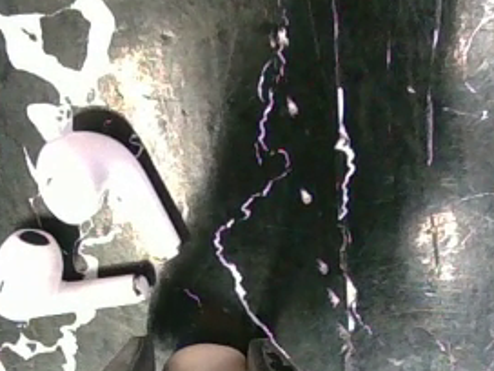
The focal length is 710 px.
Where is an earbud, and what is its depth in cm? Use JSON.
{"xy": [82, 166], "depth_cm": 12.6}
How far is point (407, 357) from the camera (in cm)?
14.6
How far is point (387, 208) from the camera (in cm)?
13.2
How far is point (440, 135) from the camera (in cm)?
12.4
